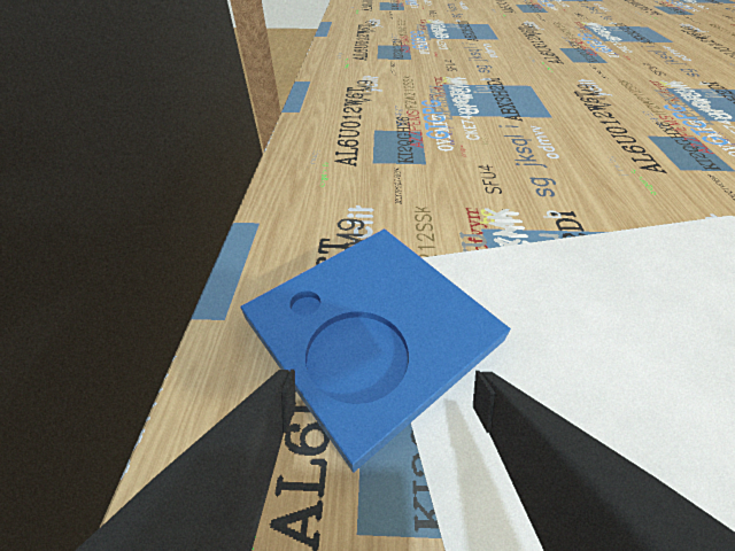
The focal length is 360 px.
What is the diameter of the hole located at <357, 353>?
5 cm.
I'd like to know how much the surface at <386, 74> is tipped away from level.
0°.
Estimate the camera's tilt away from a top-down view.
42°.
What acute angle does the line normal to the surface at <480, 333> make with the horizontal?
90°.
